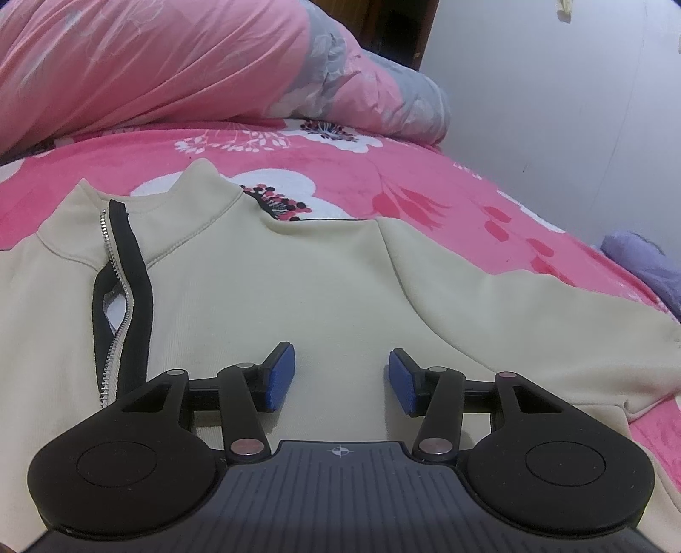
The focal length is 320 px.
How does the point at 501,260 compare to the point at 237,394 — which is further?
the point at 501,260

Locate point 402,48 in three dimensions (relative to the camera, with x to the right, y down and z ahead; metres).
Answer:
(0.413, -1.567, 1.726)

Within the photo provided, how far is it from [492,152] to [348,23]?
1550mm

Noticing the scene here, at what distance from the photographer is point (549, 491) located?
0.129 ft

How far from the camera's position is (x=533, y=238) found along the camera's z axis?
0.407 meters

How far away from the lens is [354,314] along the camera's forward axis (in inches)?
7.13

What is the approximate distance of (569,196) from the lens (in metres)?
1.017

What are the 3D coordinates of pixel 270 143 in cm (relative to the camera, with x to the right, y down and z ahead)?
(-11.0, -20.5, 44.9)

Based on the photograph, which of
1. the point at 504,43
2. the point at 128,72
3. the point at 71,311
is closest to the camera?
the point at 71,311

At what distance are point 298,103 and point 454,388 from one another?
23.84 inches

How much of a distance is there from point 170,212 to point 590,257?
58.3 centimetres

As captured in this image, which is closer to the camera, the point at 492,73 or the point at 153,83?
the point at 153,83

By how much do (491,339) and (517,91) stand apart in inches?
58.32

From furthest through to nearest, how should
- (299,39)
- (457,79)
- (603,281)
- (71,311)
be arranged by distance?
(457,79) → (299,39) → (603,281) → (71,311)

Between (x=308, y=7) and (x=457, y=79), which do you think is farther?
(x=457, y=79)

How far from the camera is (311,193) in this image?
0.330 meters

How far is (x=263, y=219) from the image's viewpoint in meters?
0.218

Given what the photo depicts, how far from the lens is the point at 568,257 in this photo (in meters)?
0.383

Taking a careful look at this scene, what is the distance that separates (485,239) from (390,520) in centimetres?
36.6

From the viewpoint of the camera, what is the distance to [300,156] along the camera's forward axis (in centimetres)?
42.7

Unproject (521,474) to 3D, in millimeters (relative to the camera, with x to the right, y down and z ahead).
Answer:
(36, 39, 46)

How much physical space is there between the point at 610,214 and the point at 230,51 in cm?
130.7

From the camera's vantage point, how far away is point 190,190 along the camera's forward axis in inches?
8.18
